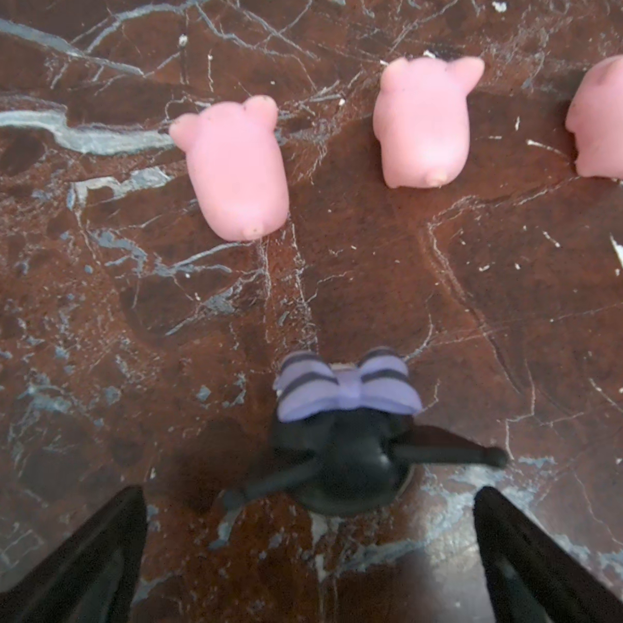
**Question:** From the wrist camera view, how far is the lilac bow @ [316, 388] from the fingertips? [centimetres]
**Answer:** 4.4 centimeters.

